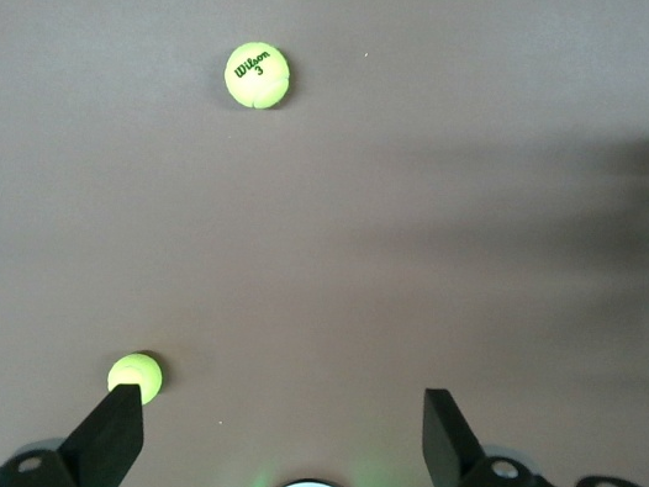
**Question:** Which is closer: the spot at pixel (314, 88), the spot at pixel (610, 322)? Reply in plain English.
**Answer:** The spot at pixel (314, 88) is closer.

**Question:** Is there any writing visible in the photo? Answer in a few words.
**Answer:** Yes, there is.

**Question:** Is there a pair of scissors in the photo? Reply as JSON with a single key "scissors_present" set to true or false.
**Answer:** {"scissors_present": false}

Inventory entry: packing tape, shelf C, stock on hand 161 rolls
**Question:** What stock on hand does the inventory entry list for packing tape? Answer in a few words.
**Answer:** 161 rolls

**Question:** Depth of the balls seen at (257, 75) from the viewer? Reply in plain English.
**Answer:** The depth is 486 mm.

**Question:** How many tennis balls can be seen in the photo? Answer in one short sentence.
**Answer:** There are two tennis balls.

**Question:** I'm checking: the spot at pixel (550, 51) further than 240 mm from the camera?
**Answer:** yes

